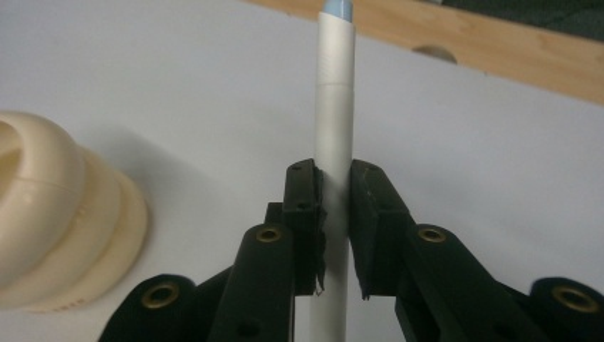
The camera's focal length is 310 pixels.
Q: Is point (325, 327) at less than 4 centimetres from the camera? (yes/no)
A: no
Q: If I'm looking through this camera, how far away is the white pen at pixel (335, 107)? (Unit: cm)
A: 8.9
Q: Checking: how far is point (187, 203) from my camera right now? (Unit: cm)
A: 23.9
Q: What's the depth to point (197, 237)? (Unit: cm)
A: 22.5
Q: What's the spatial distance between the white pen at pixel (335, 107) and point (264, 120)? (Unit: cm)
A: 18.4
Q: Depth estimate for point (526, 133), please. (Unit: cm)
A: 23.4
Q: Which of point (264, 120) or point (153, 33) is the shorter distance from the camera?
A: point (264, 120)
